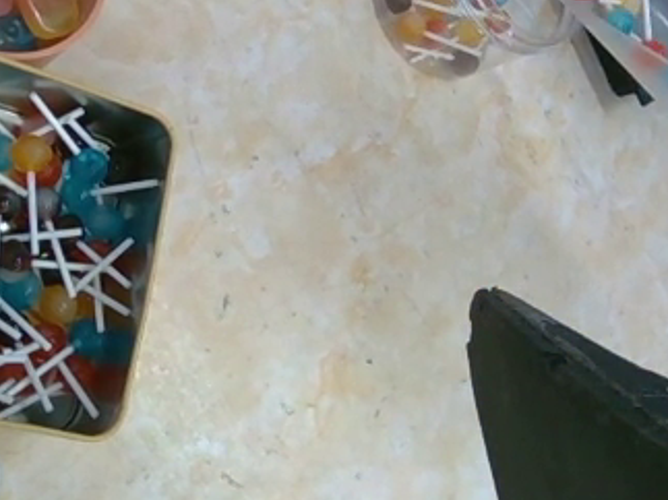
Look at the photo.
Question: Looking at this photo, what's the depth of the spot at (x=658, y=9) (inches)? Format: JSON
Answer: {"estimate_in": 15.8}

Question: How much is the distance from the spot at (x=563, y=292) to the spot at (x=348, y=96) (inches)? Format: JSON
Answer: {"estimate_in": 6.3}

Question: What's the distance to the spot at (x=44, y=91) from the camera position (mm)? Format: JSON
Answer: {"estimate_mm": 297}

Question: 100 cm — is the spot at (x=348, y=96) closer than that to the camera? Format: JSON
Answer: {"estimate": true}

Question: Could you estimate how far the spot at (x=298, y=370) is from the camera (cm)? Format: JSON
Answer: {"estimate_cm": 38.8}

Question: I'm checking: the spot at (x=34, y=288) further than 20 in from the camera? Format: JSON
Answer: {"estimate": false}

